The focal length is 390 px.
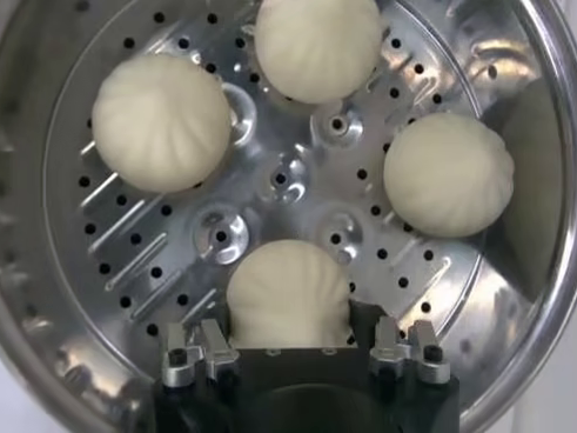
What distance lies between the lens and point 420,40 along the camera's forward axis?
256mm

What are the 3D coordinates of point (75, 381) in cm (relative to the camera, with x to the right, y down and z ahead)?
(-11.2, 8.7, 19.7)

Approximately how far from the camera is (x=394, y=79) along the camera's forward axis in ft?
0.847

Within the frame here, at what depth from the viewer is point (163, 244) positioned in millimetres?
235

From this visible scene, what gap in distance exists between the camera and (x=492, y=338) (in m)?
0.207

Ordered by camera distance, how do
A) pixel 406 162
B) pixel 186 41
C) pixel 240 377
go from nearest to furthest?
pixel 240 377 < pixel 406 162 < pixel 186 41

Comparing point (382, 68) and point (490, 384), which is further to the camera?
point (382, 68)

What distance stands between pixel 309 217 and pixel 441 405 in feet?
0.448

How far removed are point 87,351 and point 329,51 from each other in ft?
0.681

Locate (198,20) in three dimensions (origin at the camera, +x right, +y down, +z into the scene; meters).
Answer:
(-0.057, -0.123, 0.243)

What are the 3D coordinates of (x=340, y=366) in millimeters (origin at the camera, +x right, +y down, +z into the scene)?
(21, 60, 154)

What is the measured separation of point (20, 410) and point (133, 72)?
0.339 metres

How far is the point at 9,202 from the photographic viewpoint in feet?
0.624

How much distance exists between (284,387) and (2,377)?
347 millimetres

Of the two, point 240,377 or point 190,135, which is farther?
point 190,135

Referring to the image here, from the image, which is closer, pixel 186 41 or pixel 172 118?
pixel 172 118

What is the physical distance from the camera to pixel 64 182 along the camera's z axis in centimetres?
22.7

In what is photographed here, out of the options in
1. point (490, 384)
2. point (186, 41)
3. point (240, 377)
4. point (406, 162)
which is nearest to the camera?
point (240, 377)

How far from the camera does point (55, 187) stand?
8.86 inches

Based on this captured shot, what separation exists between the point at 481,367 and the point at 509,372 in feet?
0.064

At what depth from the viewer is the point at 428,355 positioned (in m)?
0.154

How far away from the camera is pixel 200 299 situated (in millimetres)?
237

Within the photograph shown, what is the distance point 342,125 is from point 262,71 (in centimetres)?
6.2
